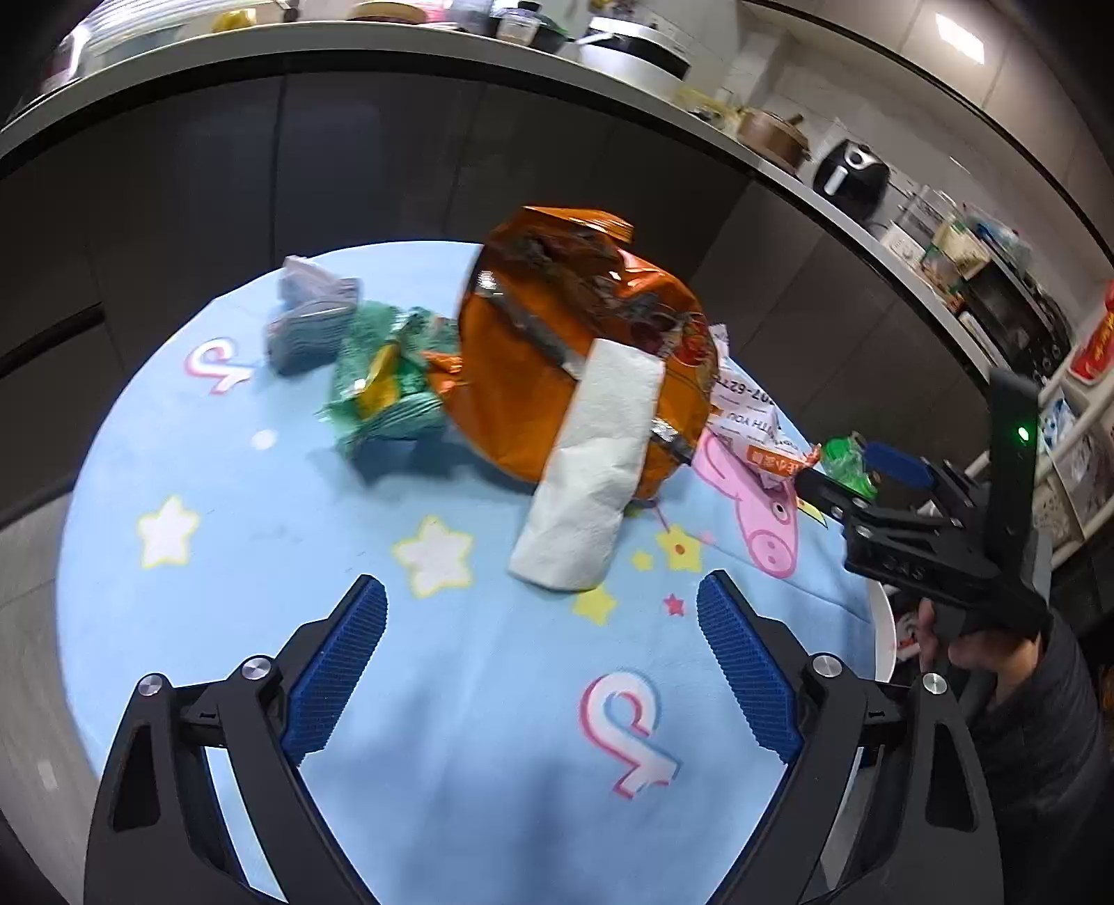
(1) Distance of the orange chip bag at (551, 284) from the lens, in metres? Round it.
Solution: Estimated at 0.19 metres.
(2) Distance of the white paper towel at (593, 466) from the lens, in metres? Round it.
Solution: Estimated at 0.19 metres.
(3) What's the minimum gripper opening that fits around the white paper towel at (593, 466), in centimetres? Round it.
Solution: roughly 4 centimetres
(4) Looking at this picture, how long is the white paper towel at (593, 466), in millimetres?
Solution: Maybe 118 millimetres.
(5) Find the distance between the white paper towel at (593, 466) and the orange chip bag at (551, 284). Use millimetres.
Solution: Just about 87 millimetres.
